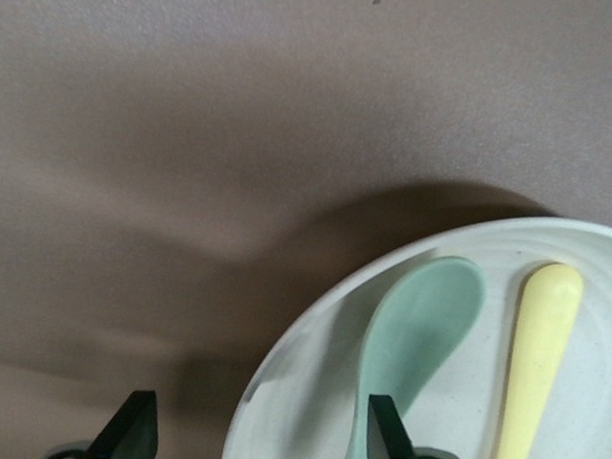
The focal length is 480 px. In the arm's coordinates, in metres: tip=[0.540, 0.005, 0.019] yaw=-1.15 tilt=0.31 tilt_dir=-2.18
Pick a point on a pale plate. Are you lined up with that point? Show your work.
Pale plate: pixel (610, 442)
Spot straight below the gripper: (257, 405)
Offset right in the image ≈ 0.166 m
Offset up in the image ≈ -0.051 m
Image right, in the arm's axes = (cos(yaw), sin(yaw)) = (cos(-1.15), sin(-1.15)) = (0.408, -0.913)
Image up, in the arm's axes = (-sin(yaw), cos(yaw)) = (0.913, 0.408)
Move = offset right × image right + offset up × image up = 0.166 × (0.408, -0.913) + (-0.051) × (0.913, 0.408) = (0.021, -0.172) m
New position = tip + move = (0.540, 0.005) + (0.021, -0.172) = (0.561, -0.167) m
Distance to move = √(0.021² + (-0.172)²) = 0.173 m
Lined up (within 0.02 m)? 0.173 ≥ 0.02, so no
